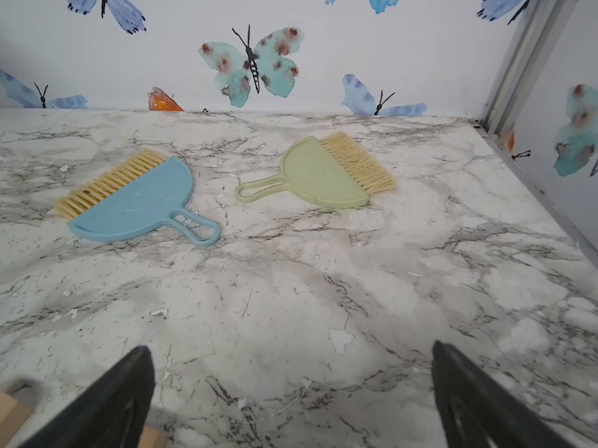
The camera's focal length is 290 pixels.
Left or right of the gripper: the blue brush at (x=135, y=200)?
left

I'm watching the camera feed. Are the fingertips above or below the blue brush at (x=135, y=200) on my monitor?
below

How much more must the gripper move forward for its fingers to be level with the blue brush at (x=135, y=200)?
0.189 m

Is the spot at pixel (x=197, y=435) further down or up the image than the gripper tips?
down

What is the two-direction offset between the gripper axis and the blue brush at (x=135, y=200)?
left 0.149 m, then down 0.039 m

